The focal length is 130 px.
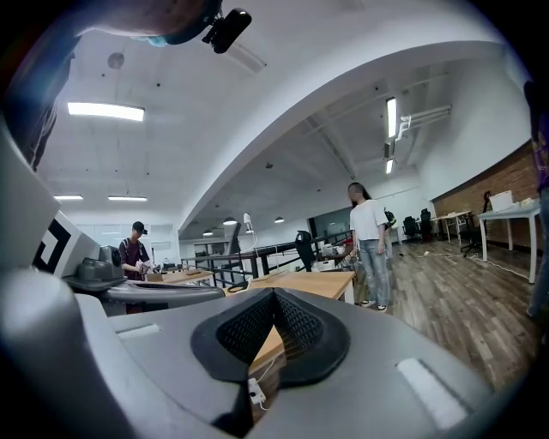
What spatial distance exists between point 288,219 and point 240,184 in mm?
2723

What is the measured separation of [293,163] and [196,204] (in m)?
2.932

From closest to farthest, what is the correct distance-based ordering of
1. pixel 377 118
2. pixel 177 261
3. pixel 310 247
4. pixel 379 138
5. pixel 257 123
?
pixel 257 123 < pixel 310 247 < pixel 377 118 < pixel 379 138 < pixel 177 261

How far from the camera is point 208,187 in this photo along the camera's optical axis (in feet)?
6.721

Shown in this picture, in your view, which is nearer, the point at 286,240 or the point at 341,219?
the point at 341,219

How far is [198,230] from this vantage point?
209.61 inches

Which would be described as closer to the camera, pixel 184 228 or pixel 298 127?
pixel 298 127

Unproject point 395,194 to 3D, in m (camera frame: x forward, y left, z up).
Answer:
(3.896, -4.558, 1.109)

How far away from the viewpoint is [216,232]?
570.4 centimetres

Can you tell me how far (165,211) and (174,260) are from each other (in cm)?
180.7

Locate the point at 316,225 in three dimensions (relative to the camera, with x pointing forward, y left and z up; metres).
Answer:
(5.638, -1.783, -0.128)

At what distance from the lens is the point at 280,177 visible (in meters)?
4.382

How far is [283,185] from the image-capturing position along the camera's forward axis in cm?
500.1

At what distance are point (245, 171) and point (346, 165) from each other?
3491mm

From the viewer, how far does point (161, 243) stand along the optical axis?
12.163 feet

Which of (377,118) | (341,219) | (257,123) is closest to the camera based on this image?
(257,123)

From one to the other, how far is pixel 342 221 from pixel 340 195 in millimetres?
1140

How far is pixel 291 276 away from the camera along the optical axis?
40.43 inches

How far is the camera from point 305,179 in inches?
191.55

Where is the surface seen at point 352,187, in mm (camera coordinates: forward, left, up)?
(1446, -954, 443)

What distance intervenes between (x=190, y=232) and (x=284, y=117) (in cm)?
575.2

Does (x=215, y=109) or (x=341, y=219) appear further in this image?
(x=341, y=219)

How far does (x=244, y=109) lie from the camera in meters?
1.582
